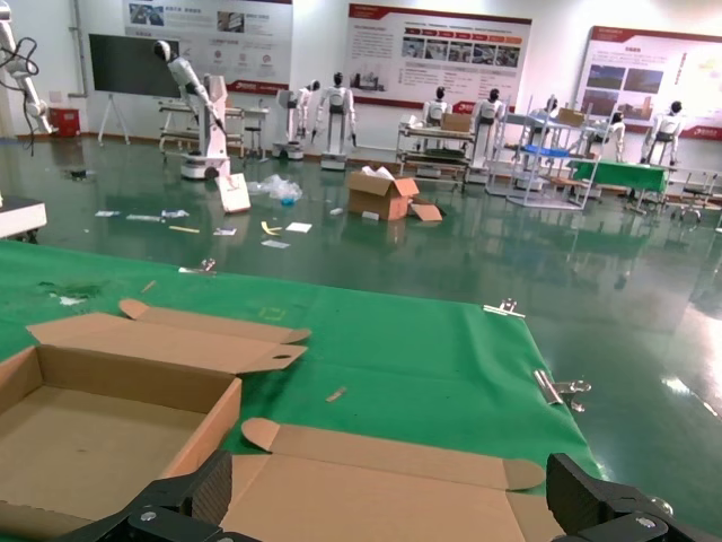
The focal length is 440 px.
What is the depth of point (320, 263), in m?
3.299
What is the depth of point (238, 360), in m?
0.531
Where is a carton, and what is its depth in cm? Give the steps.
Position in the image: (381, 197)
Opposite edges: (350, 193), (409, 200)
Span in the image = √((409 − 350)² + (200 − 193)²) = 59 px
Physical span ≈ 63.6 cm
Depth = focal length × physical span ÷ span in the image = 440 × 63.6 ÷ 59 = 474.3 cm
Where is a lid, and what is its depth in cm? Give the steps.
Position in the image: (96, 332)
Opposite edges: (40, 324), (291, 363)
Span in the image = √((291 − 40)² + (363 − 324)²) = 254 px
Physical span ≈ 32.4 cm
Depth = focal length × physical span ÷ span in the image = 440 × 32.4 ÷ 254 = 56.1 cm
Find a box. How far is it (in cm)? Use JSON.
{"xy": [121, 403], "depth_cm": 49.2}
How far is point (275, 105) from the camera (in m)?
6.712
